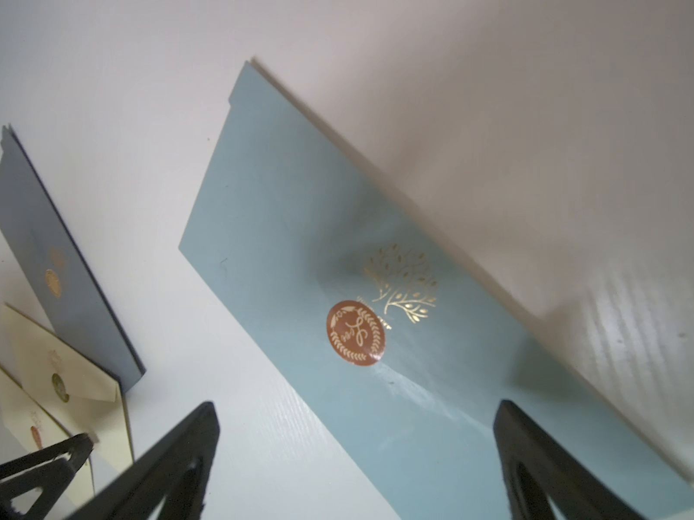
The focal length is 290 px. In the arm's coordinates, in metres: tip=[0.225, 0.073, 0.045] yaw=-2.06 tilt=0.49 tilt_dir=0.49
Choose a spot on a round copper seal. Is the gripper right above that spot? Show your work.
Round copper seal: pixel (352, 323)
Going straight down, the gripper lands at: (390, 358)
Error right in the picture ~ -0.018 m
Error up in the picture ~ 0.012 m
Picture right, in the arm's axes = (cos(yaw), sin(yaw)) = (cos(-2.06), sin(-2.06)) = (-0.470, -0.883)
Picture up, in the arm's axes = (-sin(yaw), cos(yaw)) = (0.883, -0.470)
Move = error right * picture right + error up * picture up = -0.018 * (-0.470, -0.883) + 0.012 * (0.883, -0.470) = (0.019, 0.010) m
New position = tip + move = (0.225, 0.073) + (0.019, 0.010) = (0.244, 0.083) m
Distance to move = sqrt(0.019**2 + 0.010**2) = 0.021 m
Lined up (within 0.02 m)? 0.021 >= 0.02, so no
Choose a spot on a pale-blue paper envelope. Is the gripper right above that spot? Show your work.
Pale-blue paper envelope: pixel (295, 228)
Going straight down, the gripper lands at: (390, 358)
Error right in the picture ~ -0.048 m
Error up in the picture ~ 0.052 m
Picture right, in the arm's axes = (cos(yaw), sin(yaw)) = (cos(-2.06), sin(-2.06)) = (-0.470, -0.883)
Picture up, in the arm's axes = (-sin(yaw), cos(yaw)) = (0.883, -0.470)
Move = error right * picture right + error up * picture up = -0.048 * (-0.470, -0.883) + 0.052 * (0.883, -0.470) = (0.068, 0.018) m
New position = tip + move = (0.225, 0.073) + (0.068, 0.018) = (0.293, 0.091) m
Distance to move = sqrt(0.068**2 + 0.018**2) = 0.070 m
Lined up (within 0.02 m)? 0.070 >= 0.02, so no
